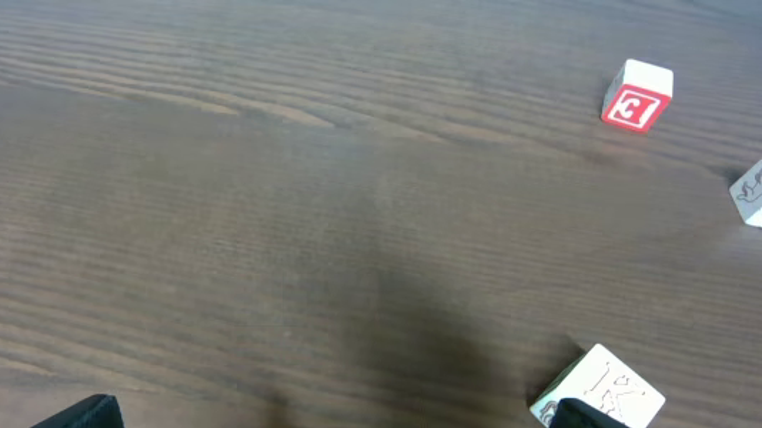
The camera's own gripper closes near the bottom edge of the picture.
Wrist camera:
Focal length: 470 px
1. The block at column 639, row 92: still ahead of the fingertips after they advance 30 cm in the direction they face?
No
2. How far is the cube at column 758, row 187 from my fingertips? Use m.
0.302
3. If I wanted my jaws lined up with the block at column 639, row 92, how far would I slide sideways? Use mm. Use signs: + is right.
194
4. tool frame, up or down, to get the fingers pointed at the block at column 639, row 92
up
